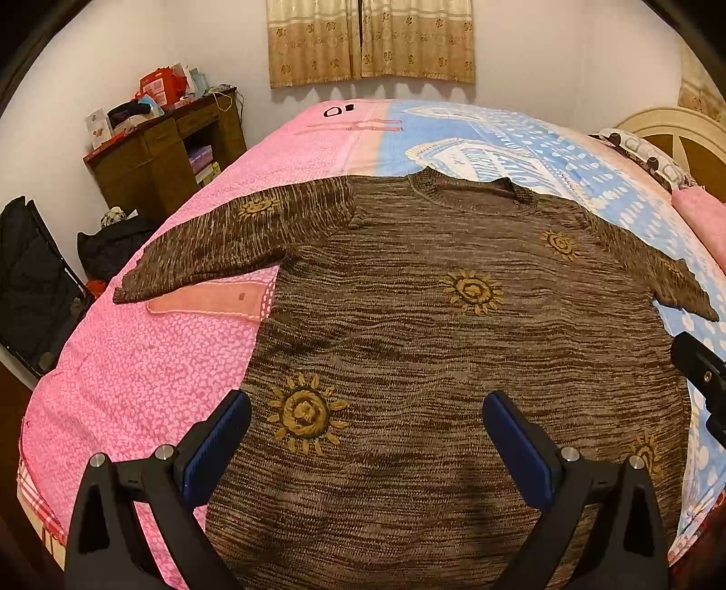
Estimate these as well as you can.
the spot at <465, 224> depth (from camera): 290 millimetres
deeper object, the spot at <337, 341> vs the spot at <460, 474>: the spot at <337, 341>
depth at the spot at <172, 224>: 343 millimetres
the spot at <333, 469> depth: 141 millimetres
